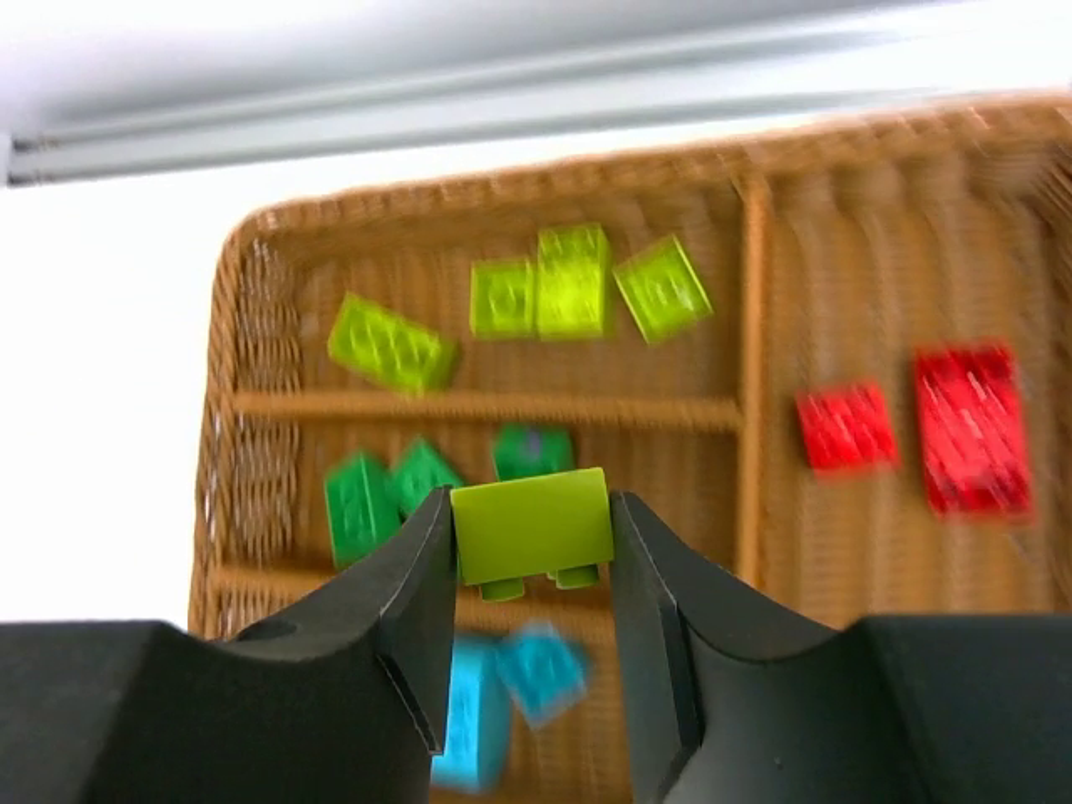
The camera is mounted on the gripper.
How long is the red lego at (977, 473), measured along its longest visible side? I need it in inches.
My estimate is 2.4 inches.

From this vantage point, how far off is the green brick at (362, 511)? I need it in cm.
Looks like 33.3 centimetres.

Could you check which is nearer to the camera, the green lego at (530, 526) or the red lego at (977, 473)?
The closer one is the green lego.

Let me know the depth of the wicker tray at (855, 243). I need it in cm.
Approximately 27.4 centimetres.

